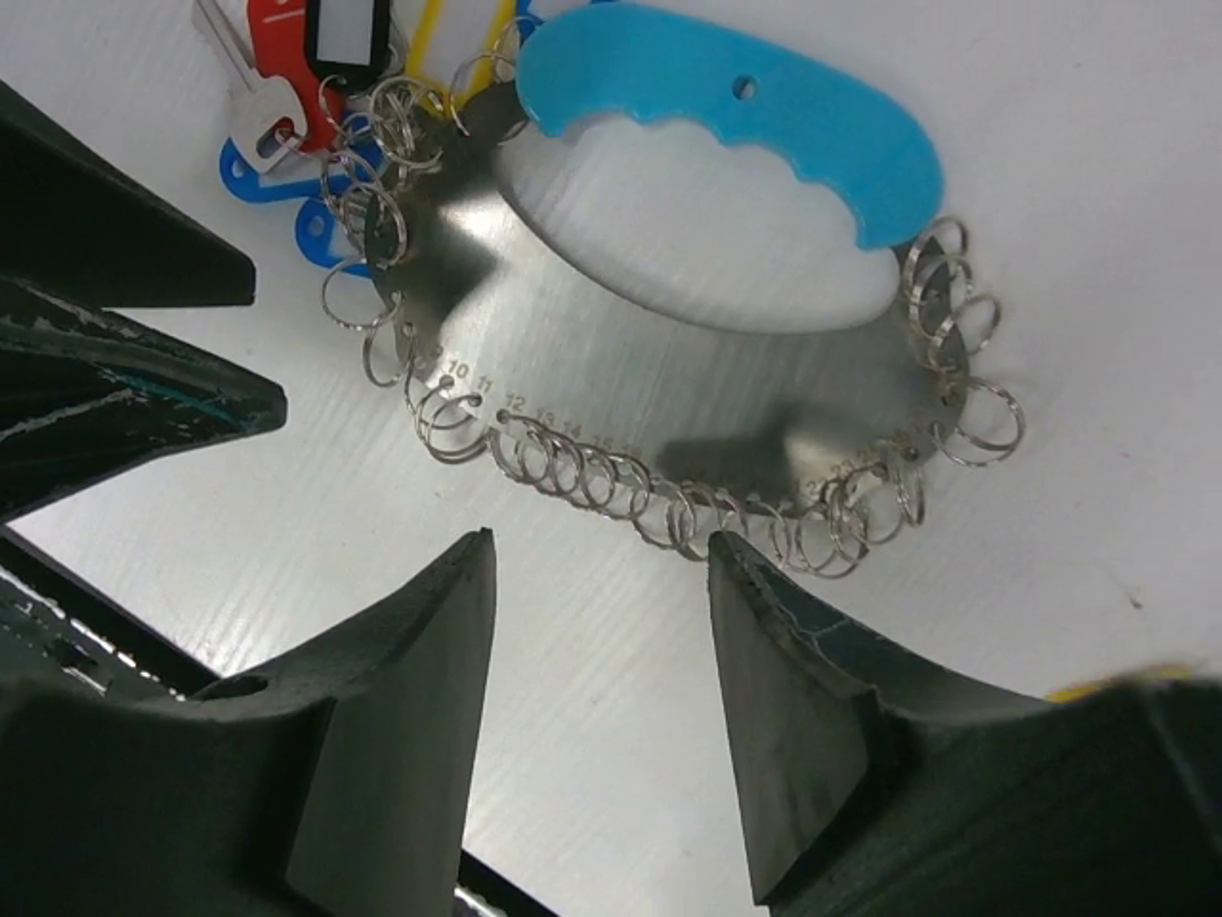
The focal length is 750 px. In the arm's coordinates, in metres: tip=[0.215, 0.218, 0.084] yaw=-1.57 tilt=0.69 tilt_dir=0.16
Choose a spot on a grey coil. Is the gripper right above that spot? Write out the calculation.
Grey coil: pixel (821, 535)
Spot straight below the gripper: (635, 467)
Offset right in the image ~ 0.055 m
Offset up in the image ~ -0.019 m
Image right, in the arm's axes = (cos(yaw), sin(yaw)) = (cos(-1.57), sin(-1.57)) = (0.001, -1.000)
Image up, in the arm's axes = (-sin(yaw), cos(yaw)) = (1.000, 0.001)
Move = offset right * image right + offset up * image up = 0.055 * (0.001, -1.000) + (-0.019) * (1.000, 0.001) = (-0.019, -0.055) m
Target = tip + move = (0.215, 0.218) + (-0.019, -0.055) = (0.196, 0.163) m
Length of the move = sqrt((-0.019)**2 + (-0.055)**2) = 0.058 m
Lined up (within 0.02 m)? 0.058 >= 0.02, so no
